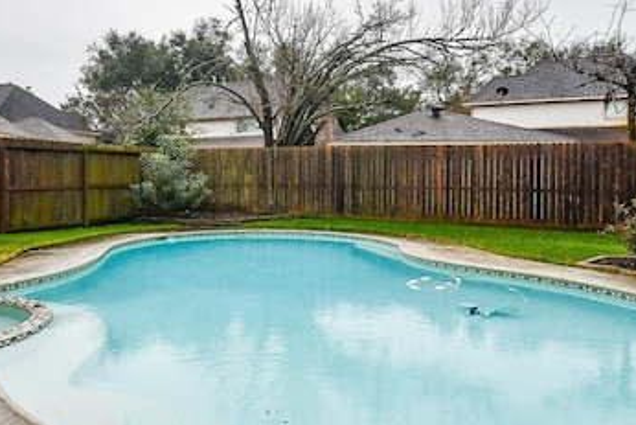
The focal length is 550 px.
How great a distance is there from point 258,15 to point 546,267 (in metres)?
12.7

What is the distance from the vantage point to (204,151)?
14.3 metres

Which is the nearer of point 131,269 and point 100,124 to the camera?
point 131,269

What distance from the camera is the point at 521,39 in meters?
14.9

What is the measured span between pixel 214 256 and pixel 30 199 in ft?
13.1

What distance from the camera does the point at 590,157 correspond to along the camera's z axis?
1061 centimetres

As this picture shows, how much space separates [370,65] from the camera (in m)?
16.7

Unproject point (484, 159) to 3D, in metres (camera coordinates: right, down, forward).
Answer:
(3.51, -1.15, 11.67)

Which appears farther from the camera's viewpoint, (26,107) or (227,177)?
(26,107)

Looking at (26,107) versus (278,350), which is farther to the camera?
(26,107)

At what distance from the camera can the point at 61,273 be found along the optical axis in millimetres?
6791

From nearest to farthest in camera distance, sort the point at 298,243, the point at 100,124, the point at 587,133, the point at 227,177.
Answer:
the point at 298,243, the point at 227,177, the point at 587,133, the point at 100,124

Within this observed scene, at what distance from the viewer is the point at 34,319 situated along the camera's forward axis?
4789 millimetres

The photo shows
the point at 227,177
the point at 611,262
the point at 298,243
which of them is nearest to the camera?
the point at 611,262

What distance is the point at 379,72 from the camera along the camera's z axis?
54.9ft

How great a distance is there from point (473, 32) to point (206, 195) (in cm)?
836

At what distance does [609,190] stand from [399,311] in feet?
21.0

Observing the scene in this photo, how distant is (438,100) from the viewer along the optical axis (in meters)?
30.2

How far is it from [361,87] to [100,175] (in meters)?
15.7

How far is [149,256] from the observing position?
913 centimetres

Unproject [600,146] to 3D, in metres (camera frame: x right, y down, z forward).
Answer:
(5.37, -1.28, 10.57)

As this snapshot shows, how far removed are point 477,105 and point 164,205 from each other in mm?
17428

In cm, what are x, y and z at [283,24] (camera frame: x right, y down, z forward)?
(-108, -591, 1693)
